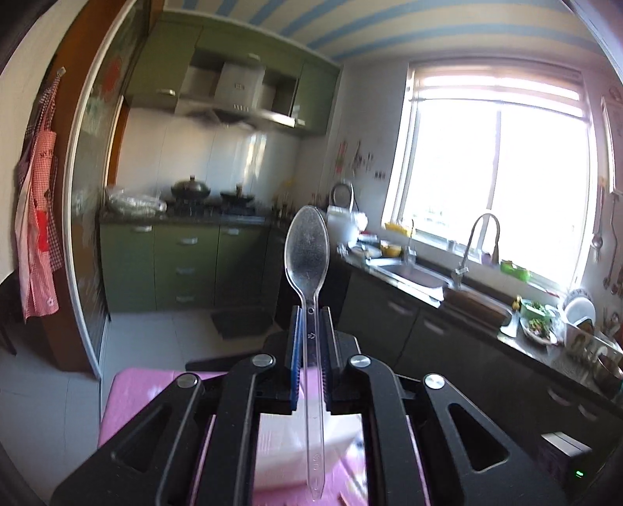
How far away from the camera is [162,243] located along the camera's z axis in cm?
138.1

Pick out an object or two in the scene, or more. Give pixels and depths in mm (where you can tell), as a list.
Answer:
- red checked apron [38, 218]
- stove [188, 207]: 1661 mm
- sink [413, 273]: 1284 mm
- clear plastic spoon [306, 249]

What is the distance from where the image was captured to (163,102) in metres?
1.266

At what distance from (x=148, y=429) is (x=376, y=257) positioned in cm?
134.5

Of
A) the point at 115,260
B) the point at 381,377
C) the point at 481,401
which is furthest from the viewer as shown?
the point at 115,260

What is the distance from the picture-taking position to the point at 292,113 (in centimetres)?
177.3

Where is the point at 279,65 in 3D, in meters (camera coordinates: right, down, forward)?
(-0.262, -1.547, 1.527)

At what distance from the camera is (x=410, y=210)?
1629 mm

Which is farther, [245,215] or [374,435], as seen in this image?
[245,215]

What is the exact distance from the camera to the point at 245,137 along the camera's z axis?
6.544 feet

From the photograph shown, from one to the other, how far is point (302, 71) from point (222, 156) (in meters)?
1.049

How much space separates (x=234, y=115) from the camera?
1.592 m

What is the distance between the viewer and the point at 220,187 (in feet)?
6.542

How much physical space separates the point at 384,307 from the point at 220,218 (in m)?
1.240

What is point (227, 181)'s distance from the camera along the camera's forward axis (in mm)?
2025

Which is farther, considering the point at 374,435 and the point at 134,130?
the point at 134,130

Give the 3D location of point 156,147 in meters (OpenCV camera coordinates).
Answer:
(-1.278, -0.876, 1.545)

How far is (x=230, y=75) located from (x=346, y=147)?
1.164 meters
